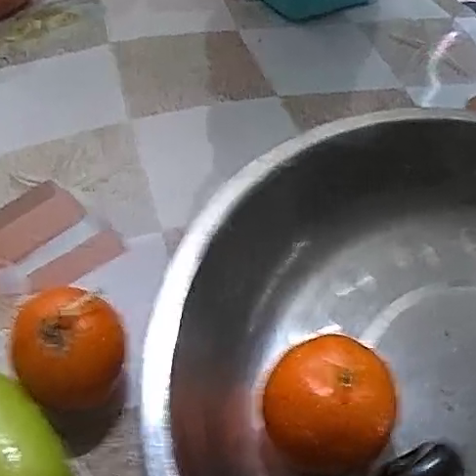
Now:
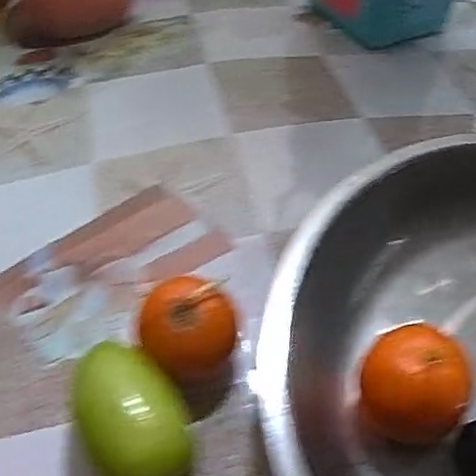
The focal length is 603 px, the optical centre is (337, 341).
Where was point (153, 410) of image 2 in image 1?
[23, 449]
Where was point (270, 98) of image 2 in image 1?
[175, 78]
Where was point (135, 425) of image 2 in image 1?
[3, 468]
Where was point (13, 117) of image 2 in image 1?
out of view
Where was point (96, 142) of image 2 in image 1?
out of view
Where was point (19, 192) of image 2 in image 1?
out of view
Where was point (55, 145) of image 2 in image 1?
out of view
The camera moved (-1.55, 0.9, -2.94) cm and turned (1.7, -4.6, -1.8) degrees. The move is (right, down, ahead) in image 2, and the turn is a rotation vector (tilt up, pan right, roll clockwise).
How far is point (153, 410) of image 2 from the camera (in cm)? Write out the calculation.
In image 1: (23, 449)
Lens distortion: too large to triangulate
Estimated depth ≈ 16.8 cm
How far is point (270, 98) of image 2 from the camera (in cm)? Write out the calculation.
In image 1: (175, 78)
Lens distortion: too large to triangulate
Estimated depth ≈ 28.3 cm
